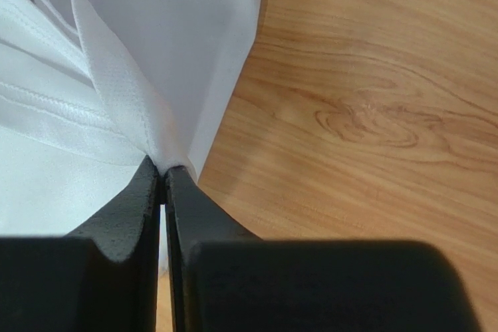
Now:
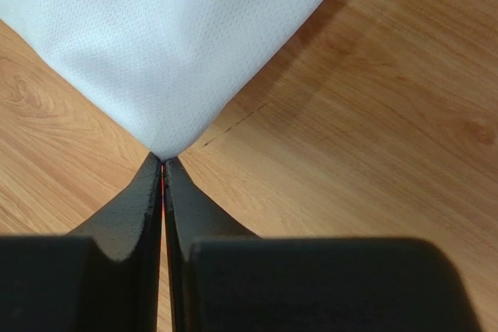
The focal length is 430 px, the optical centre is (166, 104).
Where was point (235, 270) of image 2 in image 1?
on the gripper
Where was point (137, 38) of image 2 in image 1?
hidden
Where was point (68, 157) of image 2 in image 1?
hidden
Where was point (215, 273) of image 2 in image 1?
on the gripper
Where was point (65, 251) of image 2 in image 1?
on the gripper
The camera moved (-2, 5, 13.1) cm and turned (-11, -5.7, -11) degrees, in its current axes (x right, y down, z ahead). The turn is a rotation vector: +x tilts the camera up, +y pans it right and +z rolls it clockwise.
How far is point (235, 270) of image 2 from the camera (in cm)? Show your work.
Same point in image 1: it moves with the camera, so can't triangulate
Estimated depth ~ 3.2 cm
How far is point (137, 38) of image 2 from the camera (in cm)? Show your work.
Same point in image 1: hidden, so can't triangulate
Estimated depth ~ 14.2 cm
